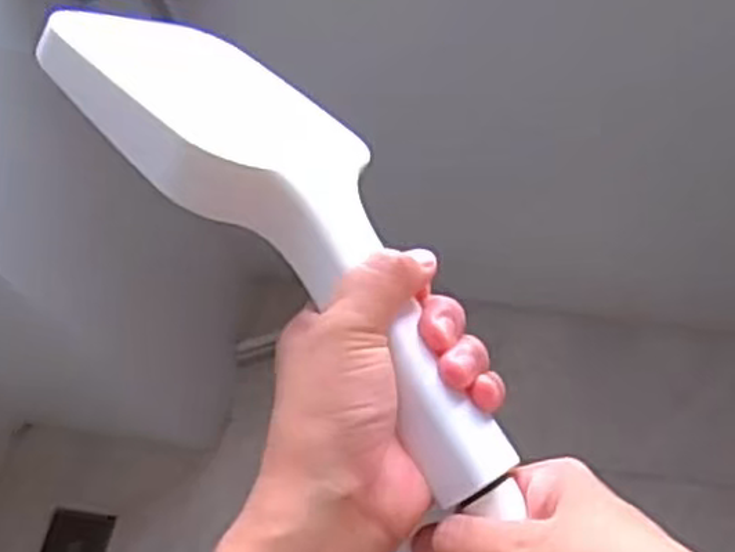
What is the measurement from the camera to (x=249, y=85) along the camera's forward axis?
15.58 inches

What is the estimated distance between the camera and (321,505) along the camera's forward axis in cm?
29.7

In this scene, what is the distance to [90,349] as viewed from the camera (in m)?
1.47

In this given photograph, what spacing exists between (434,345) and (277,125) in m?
0.12

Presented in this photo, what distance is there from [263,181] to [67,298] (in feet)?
3.79

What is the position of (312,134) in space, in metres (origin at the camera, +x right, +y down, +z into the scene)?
(-0.021, -0.059, 0.381)

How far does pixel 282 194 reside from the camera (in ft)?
1.11

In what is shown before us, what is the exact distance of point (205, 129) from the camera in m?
0.35

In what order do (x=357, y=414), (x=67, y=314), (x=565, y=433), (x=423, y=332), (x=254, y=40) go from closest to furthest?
(x=357, y=414) < (x=423, y=332) < (x=254, y=40) < (x=565, y=433) < (x=67, y=314)

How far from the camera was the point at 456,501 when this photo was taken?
0.32 m

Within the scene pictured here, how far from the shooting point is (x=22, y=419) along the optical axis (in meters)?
1.42

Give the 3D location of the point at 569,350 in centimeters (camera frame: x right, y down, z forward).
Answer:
(28.7, 10.6, 126.2)

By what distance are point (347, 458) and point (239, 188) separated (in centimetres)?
10.5

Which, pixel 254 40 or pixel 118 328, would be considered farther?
pixel 118 328

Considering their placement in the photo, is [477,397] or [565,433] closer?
[477,397]

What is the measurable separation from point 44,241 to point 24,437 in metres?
0.30

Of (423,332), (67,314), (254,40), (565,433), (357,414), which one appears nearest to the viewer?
(357,414)

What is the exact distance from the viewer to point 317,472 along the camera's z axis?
0.980 feet

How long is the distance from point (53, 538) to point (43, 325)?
0.34 meters

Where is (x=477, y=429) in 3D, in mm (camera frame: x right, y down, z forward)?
(40, 55, 326)

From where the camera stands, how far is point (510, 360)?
1.29 meters

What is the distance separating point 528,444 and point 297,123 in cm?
100.0
